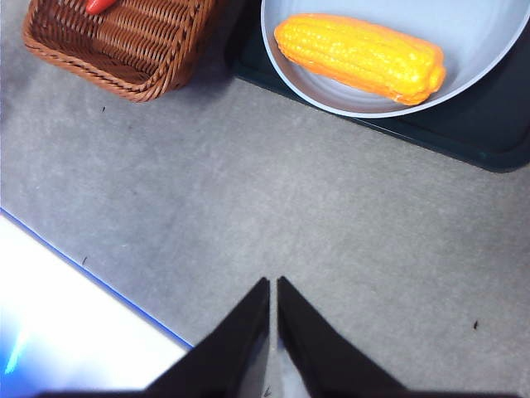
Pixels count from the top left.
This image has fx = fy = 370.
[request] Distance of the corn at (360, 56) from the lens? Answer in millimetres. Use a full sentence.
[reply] In this image, the depth of the corn at (360, 56) is roughly 263mm.
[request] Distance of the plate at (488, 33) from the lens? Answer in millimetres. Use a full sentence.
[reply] In this image, the depth of the plate at (488, 33) is roughly 269mm.
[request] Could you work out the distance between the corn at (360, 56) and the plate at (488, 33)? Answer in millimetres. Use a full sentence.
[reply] The Euclidean distance from the corn at (360, 56) to the plate at (488, 33) measures 95mm.
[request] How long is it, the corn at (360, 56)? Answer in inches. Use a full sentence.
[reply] The actual length of the corn at (360, 56) is close to 5.3in.
